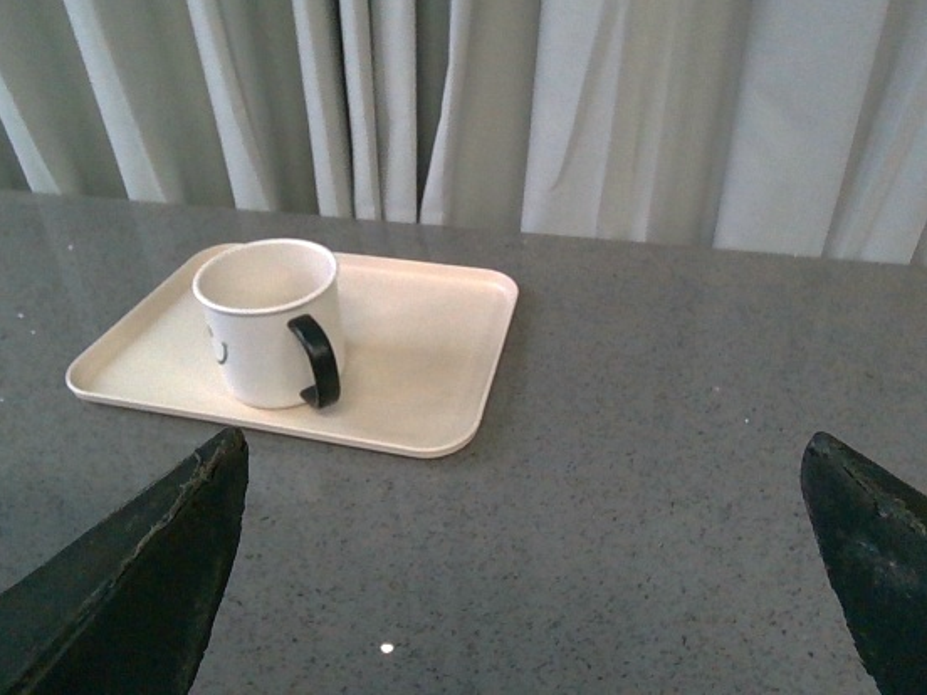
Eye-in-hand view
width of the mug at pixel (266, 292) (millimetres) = 82
